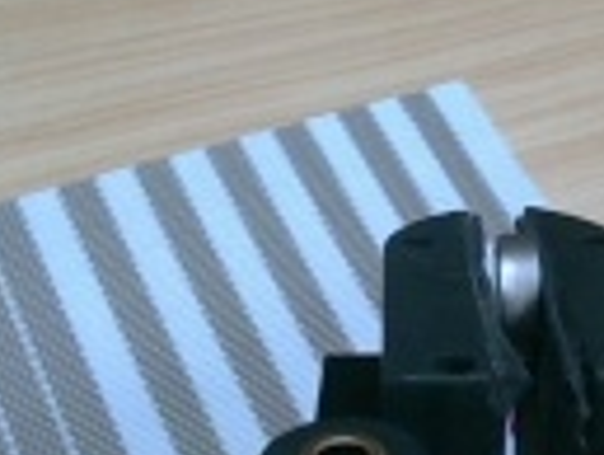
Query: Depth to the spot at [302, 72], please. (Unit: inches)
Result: 14
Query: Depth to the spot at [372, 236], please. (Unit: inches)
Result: 12
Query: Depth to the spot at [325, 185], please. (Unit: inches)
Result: 13
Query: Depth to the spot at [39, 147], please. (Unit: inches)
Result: 12
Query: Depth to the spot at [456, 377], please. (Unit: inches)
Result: 3
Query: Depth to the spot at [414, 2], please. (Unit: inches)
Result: 15
